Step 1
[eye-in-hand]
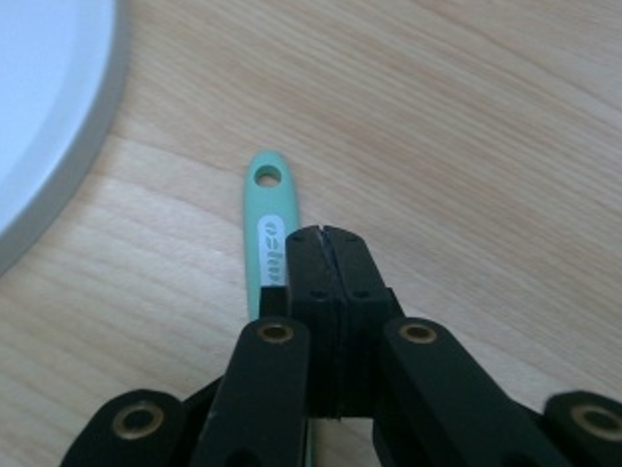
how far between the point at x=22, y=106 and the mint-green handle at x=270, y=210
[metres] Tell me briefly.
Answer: Somewhere around 0.082m.
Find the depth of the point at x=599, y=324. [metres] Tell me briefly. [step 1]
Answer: Around 0.120m.
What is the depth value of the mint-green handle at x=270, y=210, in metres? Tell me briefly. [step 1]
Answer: Somewhere near 0.115m.
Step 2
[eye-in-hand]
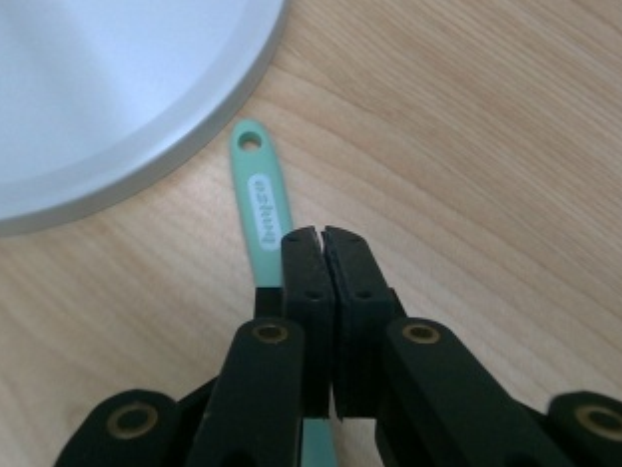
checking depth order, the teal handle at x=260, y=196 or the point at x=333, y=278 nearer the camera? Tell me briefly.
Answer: Going with the point at x=333, y=278.
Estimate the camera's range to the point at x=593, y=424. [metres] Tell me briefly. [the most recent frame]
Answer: I'd say 0.057m.
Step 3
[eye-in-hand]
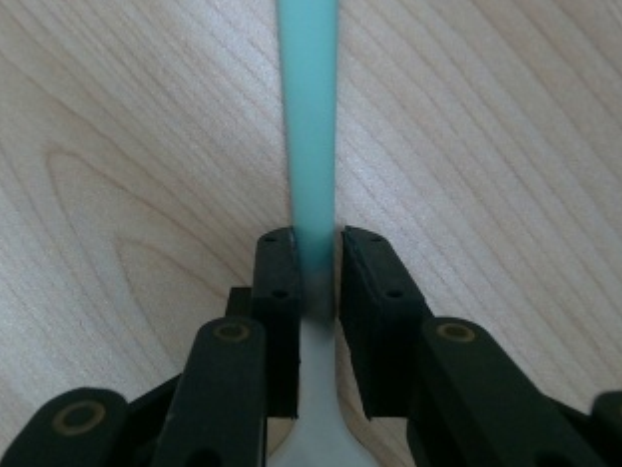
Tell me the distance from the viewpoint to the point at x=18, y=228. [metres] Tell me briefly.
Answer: 0.106m from the camera.
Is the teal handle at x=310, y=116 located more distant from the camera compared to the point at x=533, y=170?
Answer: no
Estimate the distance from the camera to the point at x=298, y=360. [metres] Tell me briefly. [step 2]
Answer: Roughly 0.064m.
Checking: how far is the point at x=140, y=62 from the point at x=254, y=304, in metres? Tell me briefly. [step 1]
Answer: I get 0.093m.
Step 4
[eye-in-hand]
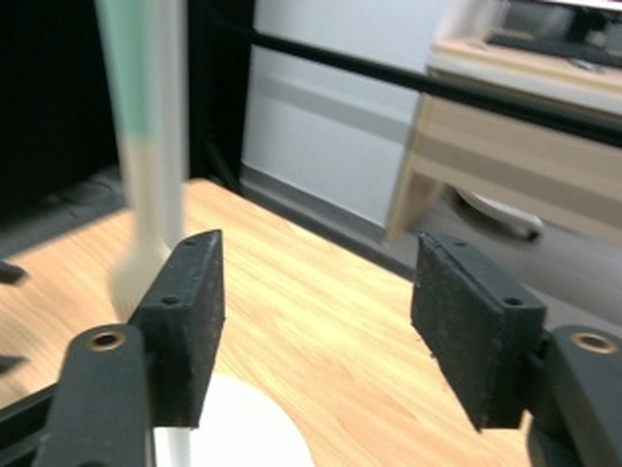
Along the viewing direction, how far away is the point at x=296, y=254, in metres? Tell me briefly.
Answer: It's about 0.611m away.
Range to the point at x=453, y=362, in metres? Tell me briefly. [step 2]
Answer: That's 0.064m.
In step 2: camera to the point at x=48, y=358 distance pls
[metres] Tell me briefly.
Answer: About 0.122m.
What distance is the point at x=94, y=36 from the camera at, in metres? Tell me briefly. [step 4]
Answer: It's about 1.425m away.
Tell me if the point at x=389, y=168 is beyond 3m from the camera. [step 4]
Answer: no
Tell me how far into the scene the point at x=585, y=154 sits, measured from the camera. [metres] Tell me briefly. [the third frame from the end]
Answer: Roughly 0.153m.
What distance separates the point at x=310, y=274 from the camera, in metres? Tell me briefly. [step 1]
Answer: It's roughly 0.084m from the lens.
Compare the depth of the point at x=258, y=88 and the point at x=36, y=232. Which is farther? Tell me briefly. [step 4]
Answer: It would be the point at x=258, y=88.
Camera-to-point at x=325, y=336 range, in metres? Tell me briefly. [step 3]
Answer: I'd say 0.099m.
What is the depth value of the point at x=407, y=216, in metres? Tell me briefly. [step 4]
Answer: Looks like 1.715m.
